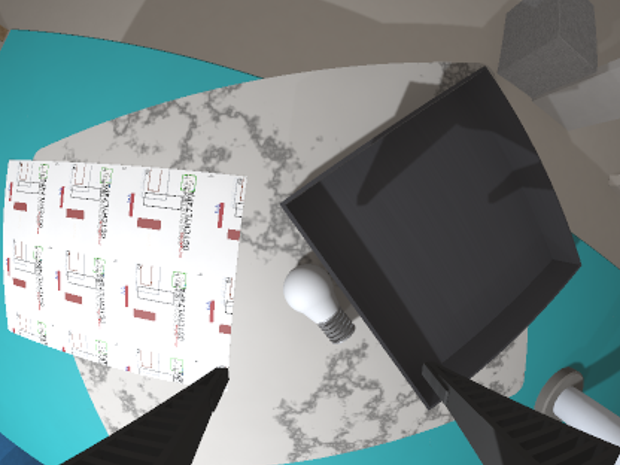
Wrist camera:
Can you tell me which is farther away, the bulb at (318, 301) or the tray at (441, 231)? the tray
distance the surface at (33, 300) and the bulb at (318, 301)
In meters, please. about 0.321m
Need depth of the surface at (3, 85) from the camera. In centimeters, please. about 24.0cm
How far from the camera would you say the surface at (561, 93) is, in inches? about 37.0in
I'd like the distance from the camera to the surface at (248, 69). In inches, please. about 40.5in
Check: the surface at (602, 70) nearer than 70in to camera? yep
